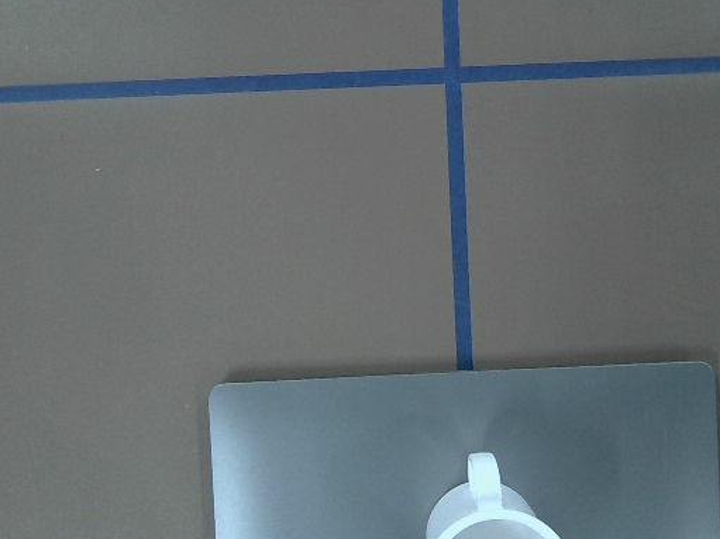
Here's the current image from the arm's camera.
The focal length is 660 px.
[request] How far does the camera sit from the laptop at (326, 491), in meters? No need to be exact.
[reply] 0.39
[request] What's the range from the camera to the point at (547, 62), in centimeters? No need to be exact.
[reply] 39
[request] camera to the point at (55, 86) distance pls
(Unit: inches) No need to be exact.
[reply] 16
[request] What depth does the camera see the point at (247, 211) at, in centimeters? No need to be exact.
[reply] 40
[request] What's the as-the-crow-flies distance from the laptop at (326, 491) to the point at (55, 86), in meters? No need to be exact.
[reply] 0.29
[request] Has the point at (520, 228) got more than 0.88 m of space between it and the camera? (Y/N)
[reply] N
